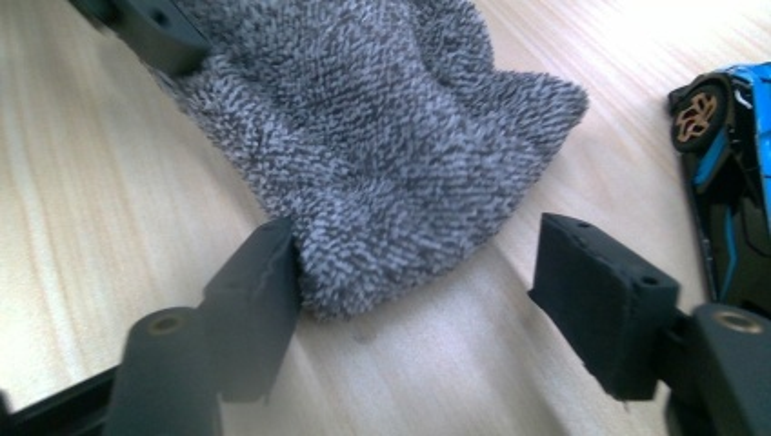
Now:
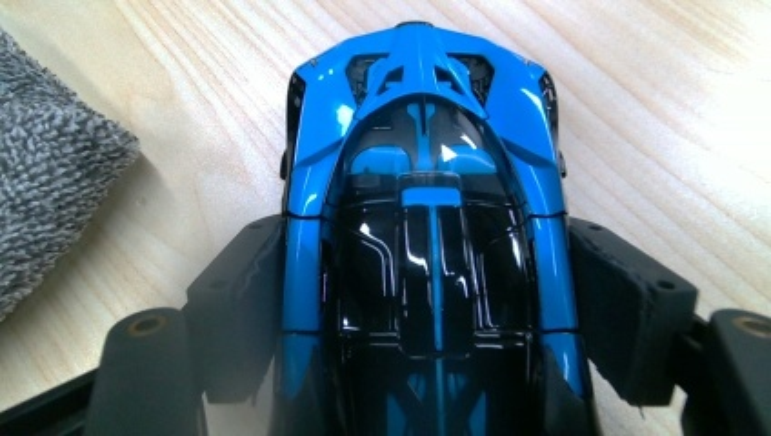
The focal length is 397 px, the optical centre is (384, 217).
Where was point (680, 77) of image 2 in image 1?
out of view
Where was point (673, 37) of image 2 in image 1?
out of view
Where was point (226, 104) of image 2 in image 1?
[596, 98]
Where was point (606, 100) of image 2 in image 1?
out of view
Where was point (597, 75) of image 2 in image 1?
out of view
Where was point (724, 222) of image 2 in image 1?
out of view
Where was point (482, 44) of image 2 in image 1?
out of view
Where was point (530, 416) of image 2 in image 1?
out of view
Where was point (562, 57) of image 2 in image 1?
out of view
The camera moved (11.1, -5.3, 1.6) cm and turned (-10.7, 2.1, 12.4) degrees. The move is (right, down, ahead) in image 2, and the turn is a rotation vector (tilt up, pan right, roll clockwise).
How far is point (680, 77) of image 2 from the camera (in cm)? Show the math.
In image 1: out of view, so can't triangulate
Depth ≈ 12.7 cm
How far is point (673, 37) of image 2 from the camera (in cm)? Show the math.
In image 1: out of view, so can't triangulate
Depth ≈ 13.2 cm
